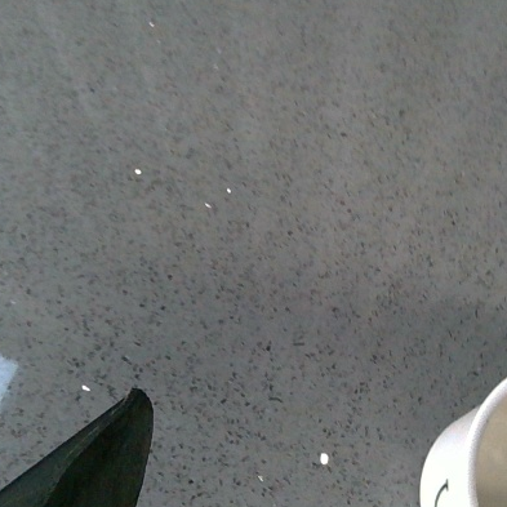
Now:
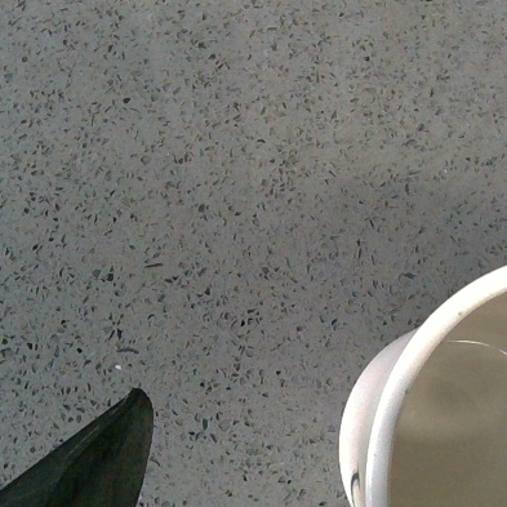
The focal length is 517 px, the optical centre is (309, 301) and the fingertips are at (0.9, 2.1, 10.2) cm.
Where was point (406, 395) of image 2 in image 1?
[478, 444]
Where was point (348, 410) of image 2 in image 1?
[429, 461]
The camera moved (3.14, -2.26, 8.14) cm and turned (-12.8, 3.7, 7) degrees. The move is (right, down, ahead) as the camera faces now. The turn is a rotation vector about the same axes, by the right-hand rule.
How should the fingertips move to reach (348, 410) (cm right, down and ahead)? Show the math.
In image 1: (429, 461)
Lens distortion: small
With the camera's turn undone = (429, 461) rotated by (12.8, -3.7, -7) degrees = (401, 327)
Disparity in y = 327 − 410 = -83 px
Pixels from centre = 327 − 301 = 26 px
Depth = (focal length × move down − pixels from centre × move ahead) ÷ disparity = (517 × (-2.26) − 26 × 8.14) ÷ (-83) = (-1168.42 − 211.64) ÷ (-83) = -1380.06 ÷ (-83) = 16.6 cm
Right of the camera = (x − centre x) × depth ÷ focal length = (348 − 309) × 16.6 ÷ 517 = 1.3 cm
Down from the camera = (y − centre y) × depth ÷ focal length = (410 − 301) × 16.6 ÷ 517 = 3.5 cm
From the fingertips = (right, down, depth) − fingertips = (1.3, 3.5, 16.6) − (0.9, 2.1, 10.2) = (0.4, 1.4, 6.4) cm
Would closing now pinch that exact spot? no
